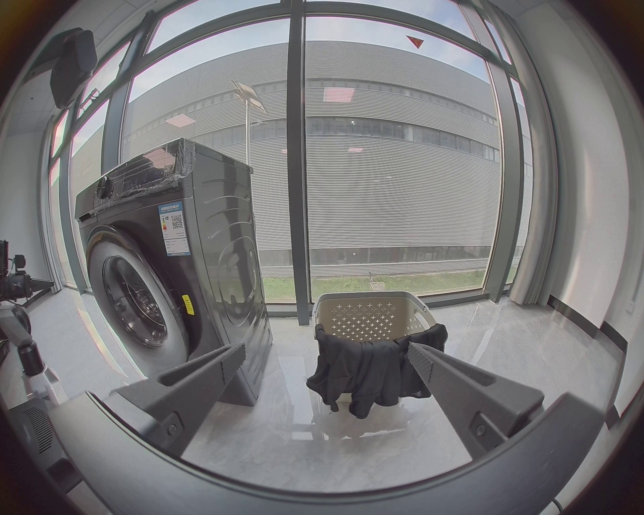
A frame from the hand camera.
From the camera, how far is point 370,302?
It's roughly 65.1 cm from the lens.
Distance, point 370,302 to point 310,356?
Best guess: 39.6 cm.
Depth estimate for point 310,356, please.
The depth is 75.9 cm.
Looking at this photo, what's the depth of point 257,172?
Roughly 84.0 cm from the viewpoint.
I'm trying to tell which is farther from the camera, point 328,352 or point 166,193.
It's point 328,352.
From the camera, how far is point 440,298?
108.0 cm or so.
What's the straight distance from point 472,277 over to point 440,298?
I get 35.7 cm.
